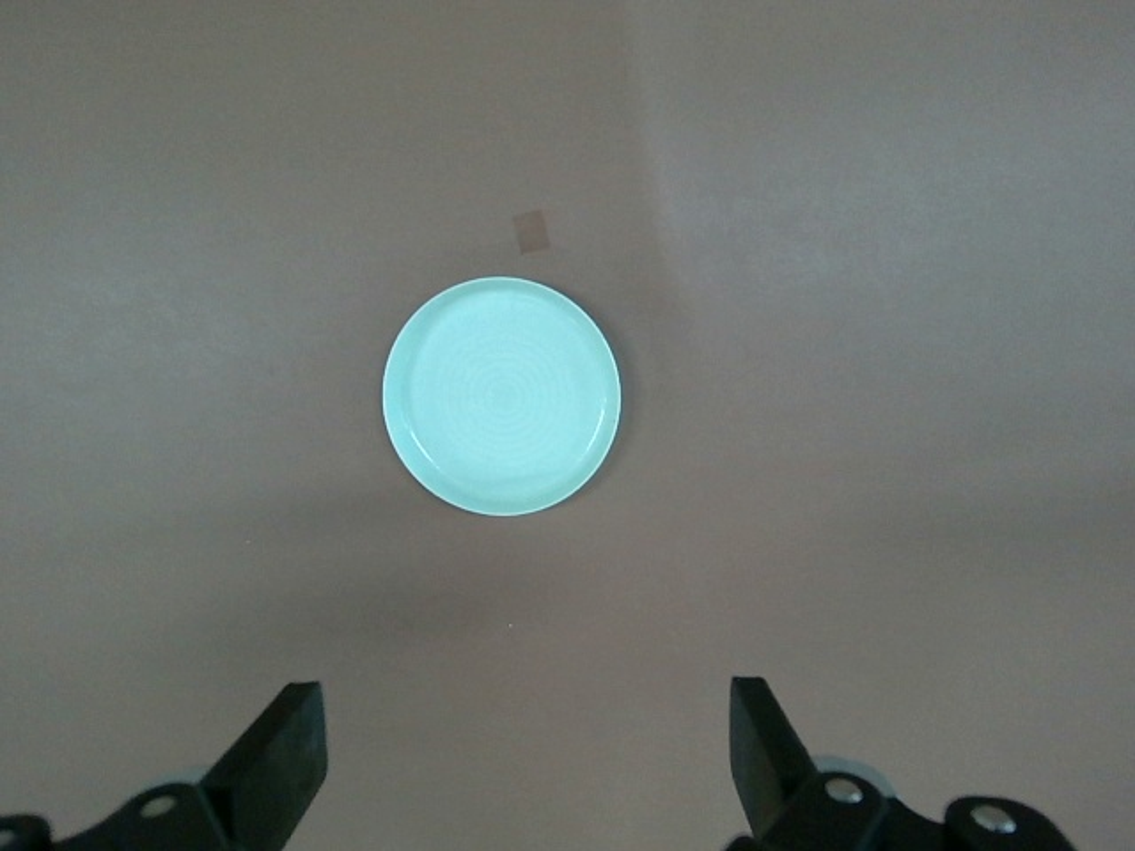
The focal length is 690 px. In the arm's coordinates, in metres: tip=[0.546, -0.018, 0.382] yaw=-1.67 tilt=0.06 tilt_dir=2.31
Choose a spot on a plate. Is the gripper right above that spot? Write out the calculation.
Plate: pixel (502, 398)
Where the gripper would land: (579, 447)
Offset right in the picture ≈ -0.060 m
Offset up in the picture ≈ 0.040 m
Picture right, in the arm's axes = (cos(yaw), sin(yaw)) = (cos(-1.67), sin(-1.67)) = (-0.099, -0.995)
Picture up, in the arm's axes = (-sin(yaw), cos(yaw)) = (0.995, -0.099)
Move = offset right × picture right + offset up × picture up = -0.060 × (-0.099, -0.995) + 0.040 × (0.995, -0.099) = (0.046, 0.056) m
New position = tip + move = (0.546, -0.018) + (0.046, 0.056) = (0.592, 0.038) m
Distance to move = √(0.046² + 0.056²) = 0.072 m
Lined up (within 0.02 m)? 0.072 ≥ 0.02, so no
